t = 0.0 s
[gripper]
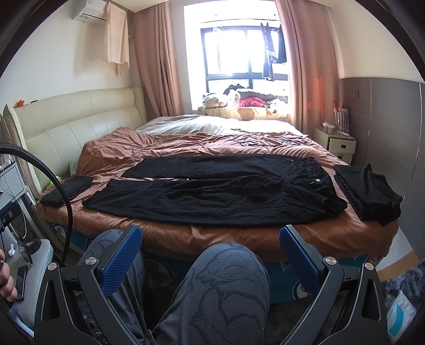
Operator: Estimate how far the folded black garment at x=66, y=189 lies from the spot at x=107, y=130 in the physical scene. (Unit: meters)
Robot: approx. 0.92 metres
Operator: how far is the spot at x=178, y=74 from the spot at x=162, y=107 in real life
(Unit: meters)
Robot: approx. 0.39 metres
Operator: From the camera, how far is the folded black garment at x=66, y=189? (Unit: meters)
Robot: approx. 0.55 metres
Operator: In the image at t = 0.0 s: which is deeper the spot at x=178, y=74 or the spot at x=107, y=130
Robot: the spot at x=178, y=74
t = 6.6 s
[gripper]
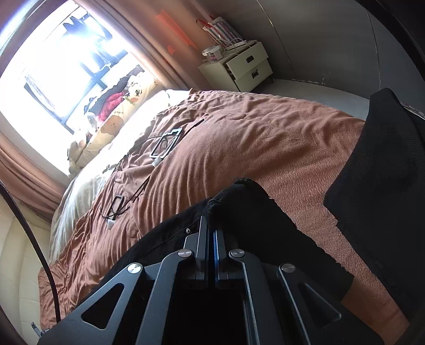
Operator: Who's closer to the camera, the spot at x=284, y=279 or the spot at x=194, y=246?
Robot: the spot at x=284, y=279
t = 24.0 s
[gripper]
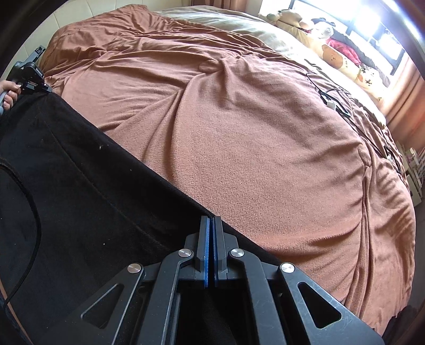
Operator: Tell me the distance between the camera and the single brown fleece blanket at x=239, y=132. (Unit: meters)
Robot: approx. 0.22 metres
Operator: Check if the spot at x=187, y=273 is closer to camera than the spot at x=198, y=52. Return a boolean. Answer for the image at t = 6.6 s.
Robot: true
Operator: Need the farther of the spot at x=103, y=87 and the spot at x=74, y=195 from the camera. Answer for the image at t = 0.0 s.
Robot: the spot at x=103, y=87
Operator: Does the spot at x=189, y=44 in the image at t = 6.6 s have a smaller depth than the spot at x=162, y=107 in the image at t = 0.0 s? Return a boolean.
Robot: true
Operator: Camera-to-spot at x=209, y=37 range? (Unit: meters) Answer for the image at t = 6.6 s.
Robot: approx. 1.11 metres
